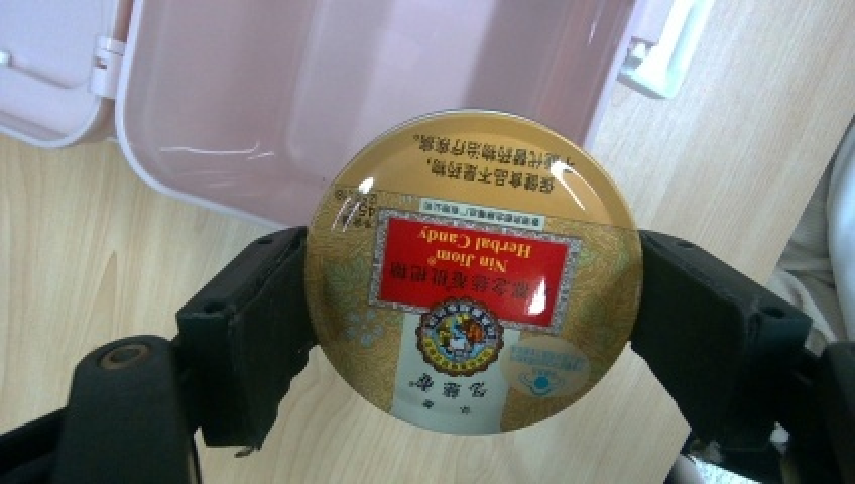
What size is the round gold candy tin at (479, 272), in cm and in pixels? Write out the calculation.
True size ~ 6.7 cm
Endpoints: (307, 272), (640, 272)
Size in the image = 640 - 307 = 333 px
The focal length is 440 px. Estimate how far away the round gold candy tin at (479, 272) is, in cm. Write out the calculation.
Distance = focal length * true size / size in the image = 440 * 6.7 / 333 = 8.9 cm
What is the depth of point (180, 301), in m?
0.300
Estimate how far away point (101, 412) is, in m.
0.053
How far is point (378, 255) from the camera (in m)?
0.087
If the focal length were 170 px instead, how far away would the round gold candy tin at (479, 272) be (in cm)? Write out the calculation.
Distance = focal length * true size / size in the image = 170 * 6.7 / 333 = 3.4 cm
